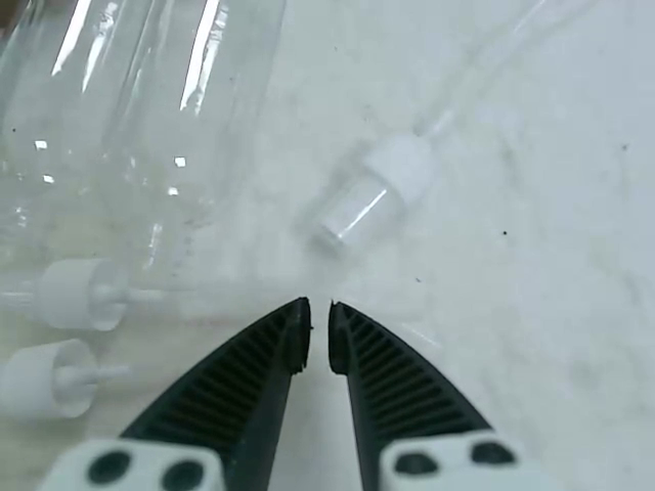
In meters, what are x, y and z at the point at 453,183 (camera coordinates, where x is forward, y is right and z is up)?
(0.164, 0.042, 0.022)

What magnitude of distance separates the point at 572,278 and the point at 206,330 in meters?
0.124

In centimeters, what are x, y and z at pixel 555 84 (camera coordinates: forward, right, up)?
(17.3, 8.2, 6.0)

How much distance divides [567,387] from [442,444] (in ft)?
0.301

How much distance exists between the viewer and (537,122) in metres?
0.169

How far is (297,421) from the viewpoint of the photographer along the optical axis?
0.483 ft

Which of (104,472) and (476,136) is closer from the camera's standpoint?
(104,472)

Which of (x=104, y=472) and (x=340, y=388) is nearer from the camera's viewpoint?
(x=104, y=472)

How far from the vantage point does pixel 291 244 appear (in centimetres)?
16.1

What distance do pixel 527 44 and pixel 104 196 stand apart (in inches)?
6.65

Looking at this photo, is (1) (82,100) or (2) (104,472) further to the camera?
(1) (82,100)

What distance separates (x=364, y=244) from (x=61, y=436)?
117 millimetres

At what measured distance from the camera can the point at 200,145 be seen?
17.2 cm

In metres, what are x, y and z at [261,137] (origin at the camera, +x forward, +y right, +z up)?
(0.172, -0.028, 0.041)

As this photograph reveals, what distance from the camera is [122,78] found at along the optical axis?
18.1 centimetres

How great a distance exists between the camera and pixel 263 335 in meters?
0.119

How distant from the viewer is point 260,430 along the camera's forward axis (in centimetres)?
9.1

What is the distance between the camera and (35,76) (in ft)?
0.603

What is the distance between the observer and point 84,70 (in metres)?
0.183

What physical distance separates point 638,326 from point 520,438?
0.053 metres

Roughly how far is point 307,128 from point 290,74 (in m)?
0.025
